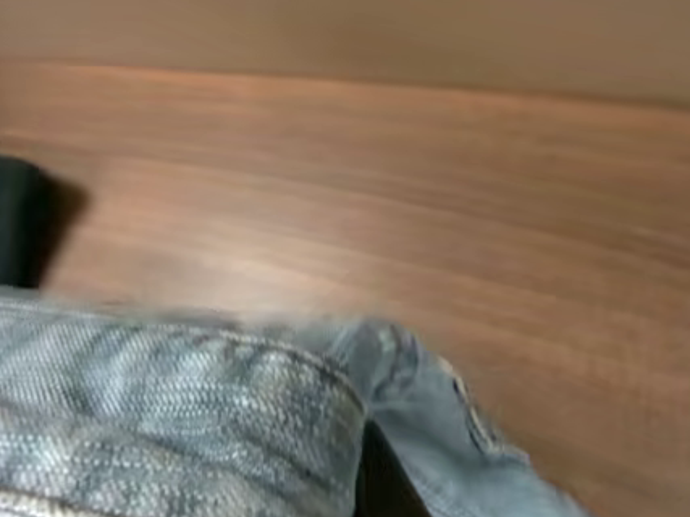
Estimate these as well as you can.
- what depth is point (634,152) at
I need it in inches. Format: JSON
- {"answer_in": 12.7}
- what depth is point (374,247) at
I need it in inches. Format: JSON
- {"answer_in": 14.5}
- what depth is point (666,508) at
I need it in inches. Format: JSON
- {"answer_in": 10.4}
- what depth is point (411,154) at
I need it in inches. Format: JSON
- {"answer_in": 15.0}
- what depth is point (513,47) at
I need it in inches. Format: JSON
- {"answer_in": 12.6}
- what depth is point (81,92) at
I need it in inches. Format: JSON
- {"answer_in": 21.5}
